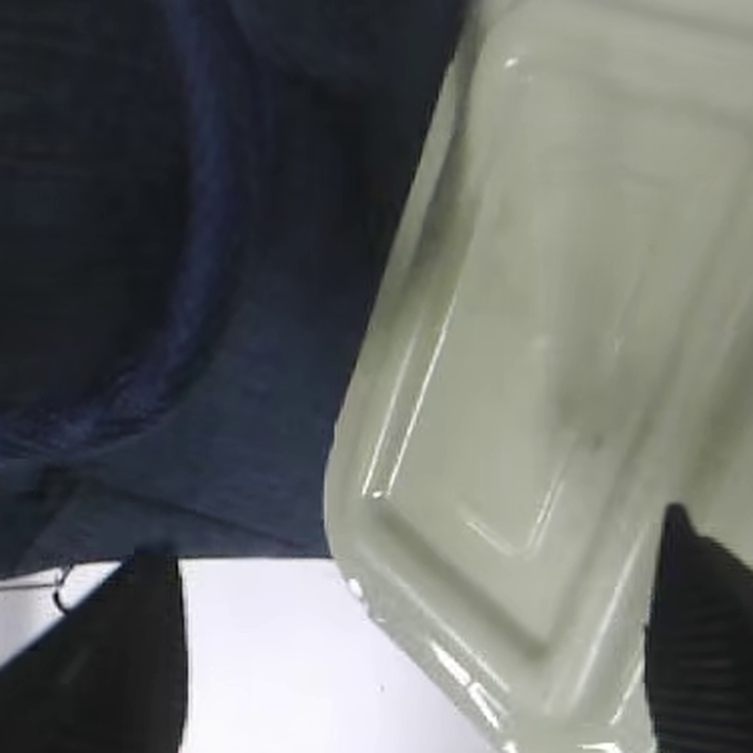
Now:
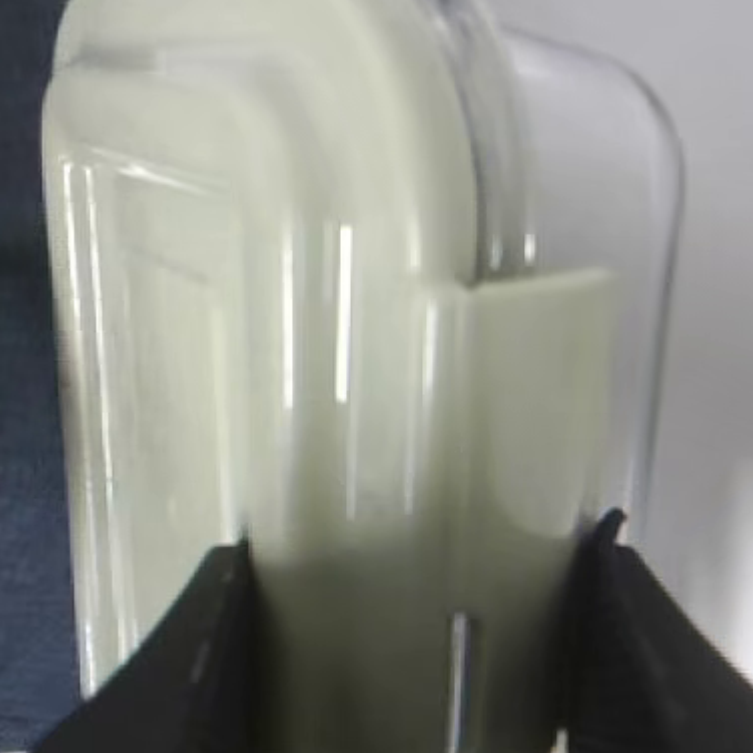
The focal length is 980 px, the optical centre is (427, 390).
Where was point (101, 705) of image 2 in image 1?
on the gripper
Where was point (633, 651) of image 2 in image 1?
on the gripper
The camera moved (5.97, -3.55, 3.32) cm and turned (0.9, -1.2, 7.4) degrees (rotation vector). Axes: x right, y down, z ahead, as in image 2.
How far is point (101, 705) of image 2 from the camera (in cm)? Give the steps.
Same point in image 1: it moves with the camera, so can't triangulate
Depth by eye ≈ 8.1 cm
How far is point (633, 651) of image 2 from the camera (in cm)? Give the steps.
Same point in image 1: it moves with the camera, so can't triangulate
Depth by eye ≈ 8.9 cm
